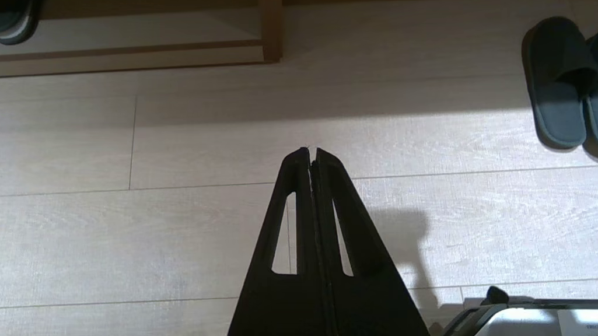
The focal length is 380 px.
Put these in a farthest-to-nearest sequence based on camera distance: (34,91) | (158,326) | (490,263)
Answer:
(34,91), (490,263), (158,326)

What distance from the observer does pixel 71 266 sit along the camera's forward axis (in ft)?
2.078

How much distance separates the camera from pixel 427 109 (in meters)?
0.743

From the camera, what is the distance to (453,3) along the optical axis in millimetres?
817

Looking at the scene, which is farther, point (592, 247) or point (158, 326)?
point (592, 247)

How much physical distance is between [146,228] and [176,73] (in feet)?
1.026

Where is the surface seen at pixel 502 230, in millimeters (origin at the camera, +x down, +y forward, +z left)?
(110, 677, -353)

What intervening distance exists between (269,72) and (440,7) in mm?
384

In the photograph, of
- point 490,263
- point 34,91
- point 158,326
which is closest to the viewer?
point 158,326

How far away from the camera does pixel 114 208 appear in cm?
66.7

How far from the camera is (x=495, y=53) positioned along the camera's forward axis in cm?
78.2

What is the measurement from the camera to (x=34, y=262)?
2.074 feet

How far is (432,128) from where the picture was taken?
28.81 inches

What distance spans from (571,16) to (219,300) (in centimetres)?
88.9

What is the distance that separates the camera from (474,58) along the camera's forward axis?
30.64 inches

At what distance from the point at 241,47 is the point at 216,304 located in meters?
0.462

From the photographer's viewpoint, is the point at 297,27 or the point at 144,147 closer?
the point at 144,147

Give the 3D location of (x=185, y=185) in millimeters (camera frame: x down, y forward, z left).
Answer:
(32, 684, 209)

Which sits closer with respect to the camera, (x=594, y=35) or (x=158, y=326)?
(x=158, y=326)

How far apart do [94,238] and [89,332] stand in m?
0.156

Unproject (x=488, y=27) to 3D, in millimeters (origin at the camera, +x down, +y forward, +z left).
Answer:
(-286, 800, -383)

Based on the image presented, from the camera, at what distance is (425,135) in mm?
726

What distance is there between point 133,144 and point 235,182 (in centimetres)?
21.1
